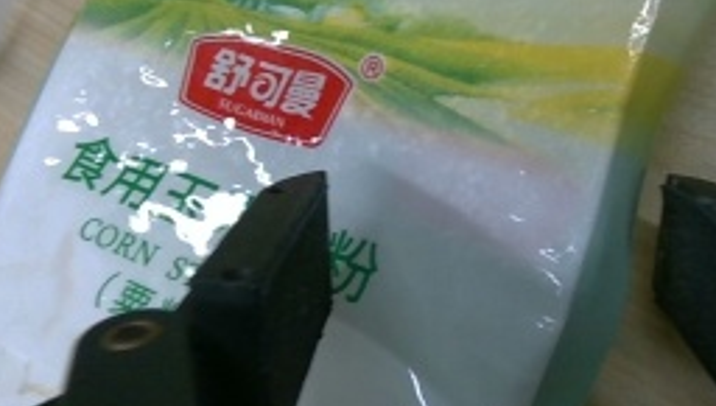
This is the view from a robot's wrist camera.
bag (x, y): (409, 166)
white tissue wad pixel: Not in this picture
